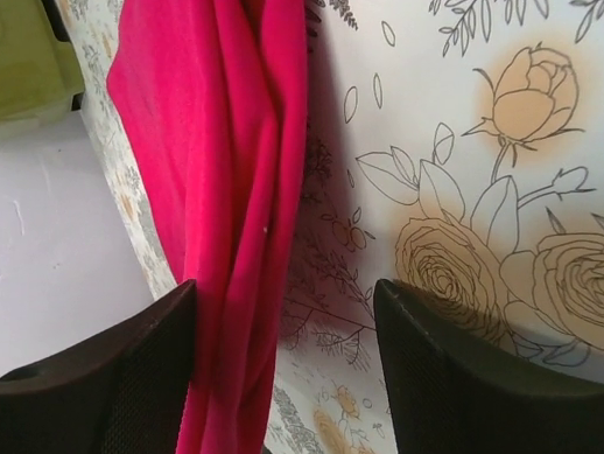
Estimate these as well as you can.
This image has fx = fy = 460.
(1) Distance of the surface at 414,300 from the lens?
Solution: 4.9 in.
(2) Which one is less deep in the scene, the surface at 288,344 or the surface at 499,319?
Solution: The surface at 499,319.
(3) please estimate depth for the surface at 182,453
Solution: 5.5 in.
